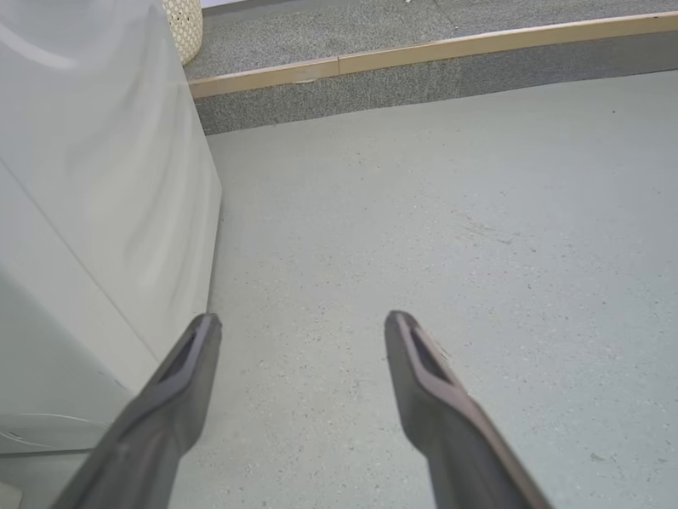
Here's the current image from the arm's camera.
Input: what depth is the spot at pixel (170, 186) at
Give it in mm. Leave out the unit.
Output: 433
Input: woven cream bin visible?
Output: yes
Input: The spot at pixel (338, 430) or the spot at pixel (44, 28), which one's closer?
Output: spot at pixel (44, 28)
